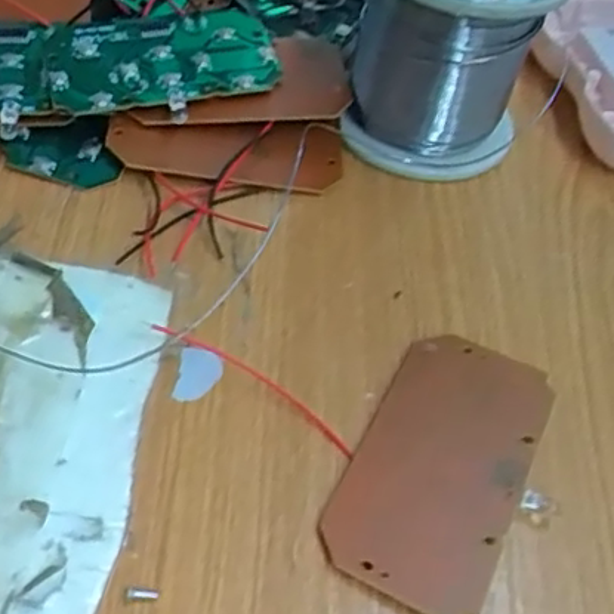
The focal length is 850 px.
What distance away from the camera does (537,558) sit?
0.654 ft

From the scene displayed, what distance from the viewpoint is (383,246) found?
0.260m

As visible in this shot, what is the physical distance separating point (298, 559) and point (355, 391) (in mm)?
49

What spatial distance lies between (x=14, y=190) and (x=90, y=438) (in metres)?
0.093

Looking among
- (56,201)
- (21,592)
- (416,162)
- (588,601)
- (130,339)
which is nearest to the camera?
(21,592)

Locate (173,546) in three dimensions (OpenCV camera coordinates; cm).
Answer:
(-3.0, 5.3, 19.0)

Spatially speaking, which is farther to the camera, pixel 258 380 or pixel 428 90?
pixel 428 90

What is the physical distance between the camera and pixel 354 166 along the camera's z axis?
279mm

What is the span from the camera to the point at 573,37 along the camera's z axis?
338 millimetres

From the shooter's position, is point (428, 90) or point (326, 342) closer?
point (326, 342)

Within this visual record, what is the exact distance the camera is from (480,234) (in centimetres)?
26.3

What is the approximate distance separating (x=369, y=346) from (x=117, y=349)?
6.7 cm

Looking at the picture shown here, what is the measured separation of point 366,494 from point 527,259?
0.096 metres

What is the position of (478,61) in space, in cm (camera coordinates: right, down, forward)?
(5.1, -7.3, 25.4)

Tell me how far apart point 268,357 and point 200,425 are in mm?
28

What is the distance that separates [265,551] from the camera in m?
0.193

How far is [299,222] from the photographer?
0.858 ft

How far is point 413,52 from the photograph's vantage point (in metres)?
0.257

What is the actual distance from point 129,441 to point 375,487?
0.194ft

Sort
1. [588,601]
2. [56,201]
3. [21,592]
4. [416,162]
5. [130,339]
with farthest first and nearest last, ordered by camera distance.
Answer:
[416,162] → [56,201] → [130,339] → [588,601] → [21,592]

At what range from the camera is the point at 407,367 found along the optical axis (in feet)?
0.749

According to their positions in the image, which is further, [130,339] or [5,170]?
[5,170]

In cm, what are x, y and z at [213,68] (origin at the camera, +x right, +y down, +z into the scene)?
(-3.0, -7.7, 27.1)
